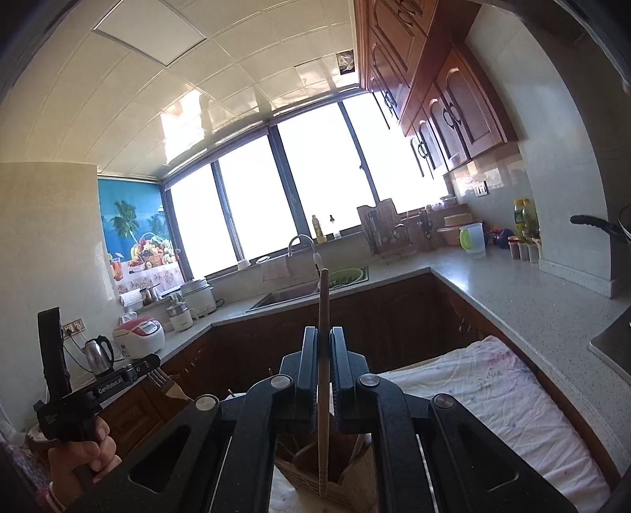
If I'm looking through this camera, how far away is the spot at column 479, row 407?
Maybe 1.1 ft.
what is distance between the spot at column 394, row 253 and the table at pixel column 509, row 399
4.5 ft or so.
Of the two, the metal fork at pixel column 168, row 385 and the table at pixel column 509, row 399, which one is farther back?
The table is further.
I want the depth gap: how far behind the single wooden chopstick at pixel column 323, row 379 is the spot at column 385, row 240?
Roughly 4.8 ft.
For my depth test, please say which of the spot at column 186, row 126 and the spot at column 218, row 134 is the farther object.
The more distant is the spot at column 218, row 134.
